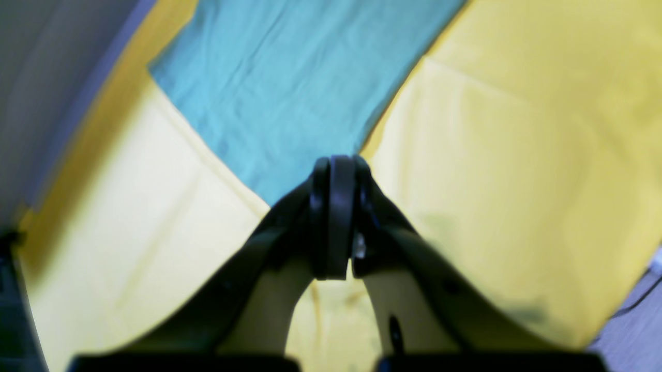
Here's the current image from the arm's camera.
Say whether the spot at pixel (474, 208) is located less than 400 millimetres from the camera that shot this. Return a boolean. True
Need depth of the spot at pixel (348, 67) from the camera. 280 millimetres.
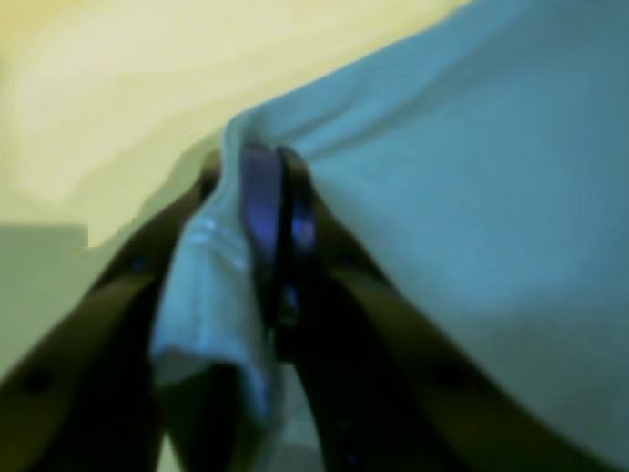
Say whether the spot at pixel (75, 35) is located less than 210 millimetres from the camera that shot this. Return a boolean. True
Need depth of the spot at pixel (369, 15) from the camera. 159 millimetres.
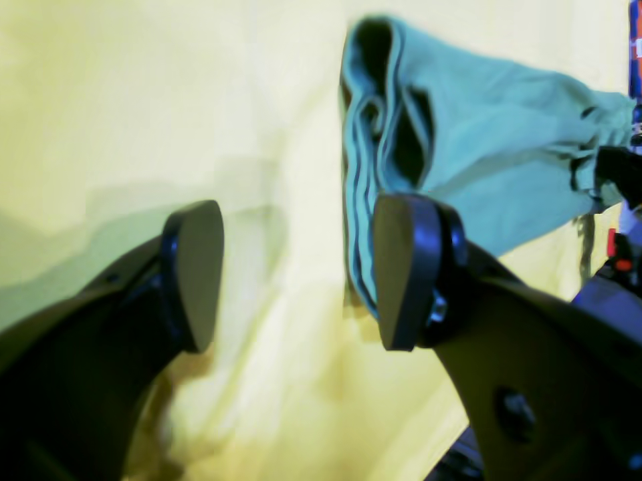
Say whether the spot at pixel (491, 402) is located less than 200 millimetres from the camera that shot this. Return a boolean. True
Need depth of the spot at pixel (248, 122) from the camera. 147 millimetres.
